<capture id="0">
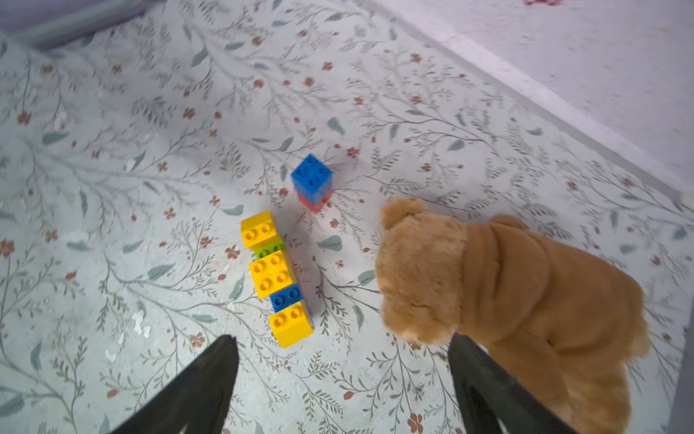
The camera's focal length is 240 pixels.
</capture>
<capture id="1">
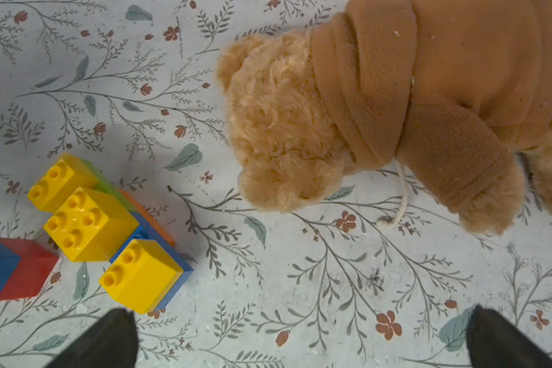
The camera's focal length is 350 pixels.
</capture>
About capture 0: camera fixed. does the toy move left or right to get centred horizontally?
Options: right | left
left

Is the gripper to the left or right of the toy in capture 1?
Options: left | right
right

